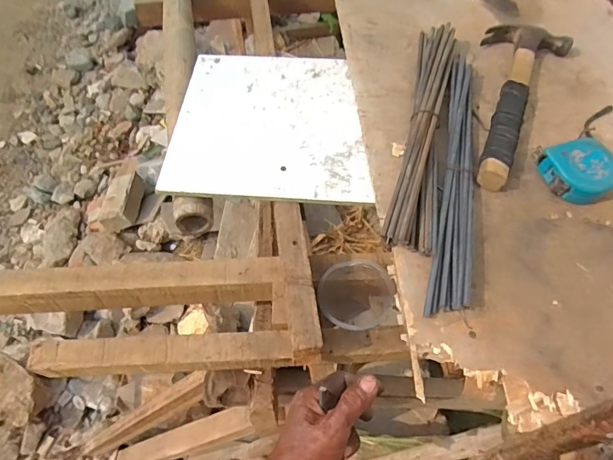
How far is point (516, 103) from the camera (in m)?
0.608
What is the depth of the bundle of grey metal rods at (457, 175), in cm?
54.9
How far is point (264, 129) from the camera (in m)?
0.629
